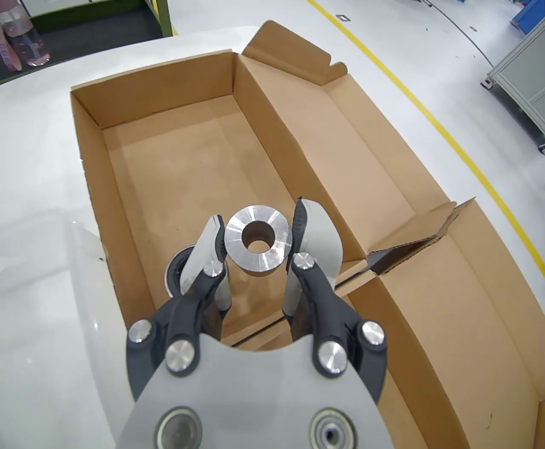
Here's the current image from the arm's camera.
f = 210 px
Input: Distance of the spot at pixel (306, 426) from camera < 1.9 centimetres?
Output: No.
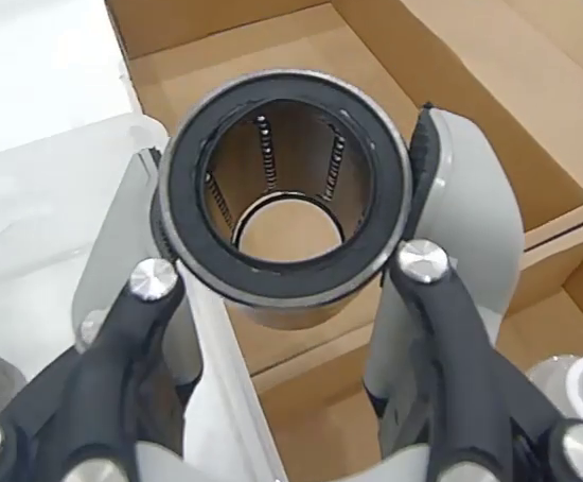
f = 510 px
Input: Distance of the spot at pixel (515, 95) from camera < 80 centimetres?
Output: Yes.
